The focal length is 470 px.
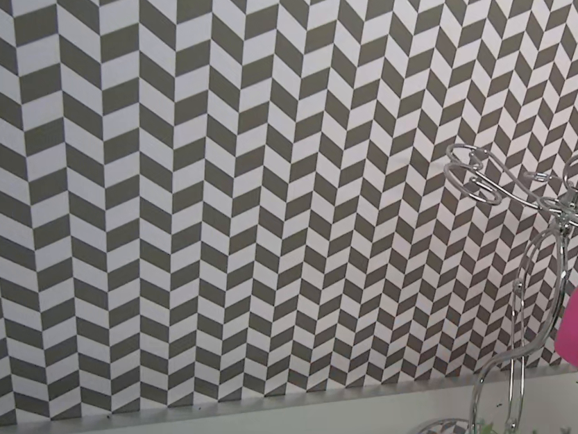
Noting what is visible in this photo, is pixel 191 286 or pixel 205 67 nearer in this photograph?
pixel 205 67

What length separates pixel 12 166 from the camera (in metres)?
0.452

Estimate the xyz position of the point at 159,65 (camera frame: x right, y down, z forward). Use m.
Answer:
(-0.099, -0.117, 0.429)

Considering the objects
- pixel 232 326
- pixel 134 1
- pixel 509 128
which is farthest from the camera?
pixel 232 326

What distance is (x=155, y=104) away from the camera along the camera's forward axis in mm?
443

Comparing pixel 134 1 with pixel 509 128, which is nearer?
pixel 134 1

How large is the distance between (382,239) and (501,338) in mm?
276

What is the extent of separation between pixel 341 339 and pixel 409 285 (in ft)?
0.348

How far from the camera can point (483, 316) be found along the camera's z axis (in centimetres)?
61.9

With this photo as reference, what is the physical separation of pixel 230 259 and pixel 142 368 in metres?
0.146

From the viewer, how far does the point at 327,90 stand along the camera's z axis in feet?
1.484

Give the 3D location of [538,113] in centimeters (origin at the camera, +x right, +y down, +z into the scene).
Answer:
(28.7, -11.3, 48.5)

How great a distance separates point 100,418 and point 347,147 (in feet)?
1.206

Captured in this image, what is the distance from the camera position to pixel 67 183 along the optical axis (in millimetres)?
465

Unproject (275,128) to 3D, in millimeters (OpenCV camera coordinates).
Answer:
(-8, -79, 464)

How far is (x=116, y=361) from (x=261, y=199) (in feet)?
0.712

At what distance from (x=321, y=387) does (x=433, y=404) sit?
14.7 centimetres

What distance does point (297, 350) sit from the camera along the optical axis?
1.928 feet

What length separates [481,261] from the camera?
574mm

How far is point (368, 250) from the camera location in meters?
0.539

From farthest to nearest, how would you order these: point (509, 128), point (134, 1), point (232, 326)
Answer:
point (232, 326)
point (509, 128)
point (134, 1)

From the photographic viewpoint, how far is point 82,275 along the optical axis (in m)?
0.505
